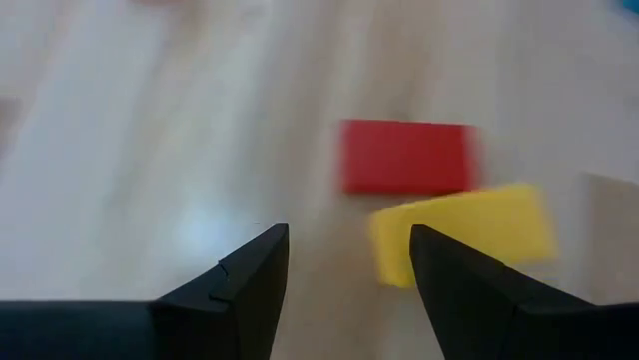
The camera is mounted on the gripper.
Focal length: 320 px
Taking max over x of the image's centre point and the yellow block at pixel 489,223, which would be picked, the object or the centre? the object
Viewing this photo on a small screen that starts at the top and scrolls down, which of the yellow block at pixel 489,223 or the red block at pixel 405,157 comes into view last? the yellow block
